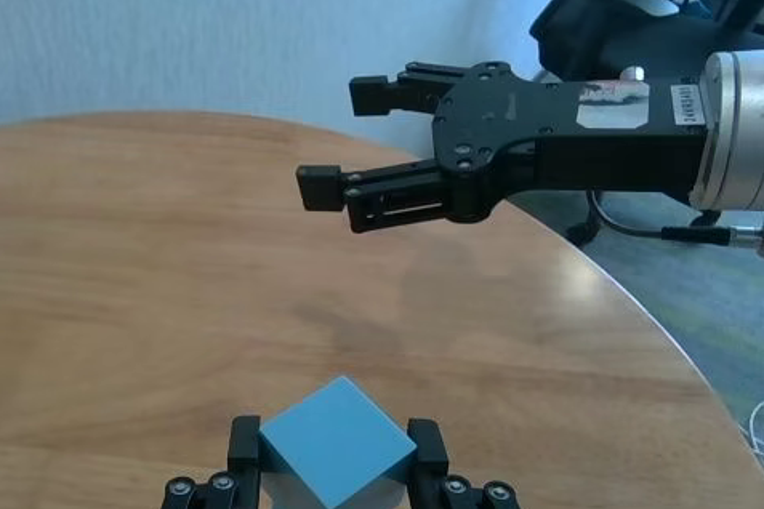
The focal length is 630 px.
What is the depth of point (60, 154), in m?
0.442
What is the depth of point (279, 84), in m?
0.843
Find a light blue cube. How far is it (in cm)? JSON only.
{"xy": [337, 455], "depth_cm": 16.0}
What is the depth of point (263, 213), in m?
0.402
